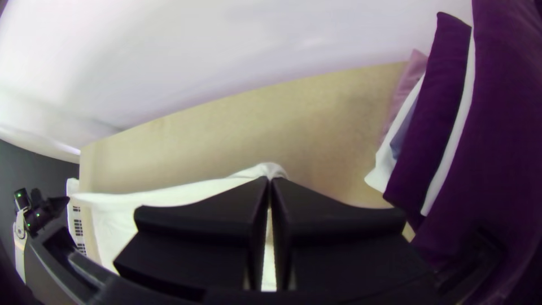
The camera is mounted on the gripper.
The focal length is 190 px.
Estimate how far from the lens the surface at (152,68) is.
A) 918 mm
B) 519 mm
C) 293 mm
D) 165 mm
C
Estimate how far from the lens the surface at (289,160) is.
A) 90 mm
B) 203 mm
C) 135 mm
B
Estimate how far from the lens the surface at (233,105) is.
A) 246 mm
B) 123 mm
A
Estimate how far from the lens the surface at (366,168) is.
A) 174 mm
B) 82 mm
A
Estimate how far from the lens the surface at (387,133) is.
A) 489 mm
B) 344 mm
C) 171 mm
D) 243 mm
C
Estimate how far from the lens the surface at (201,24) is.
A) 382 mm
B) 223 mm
B
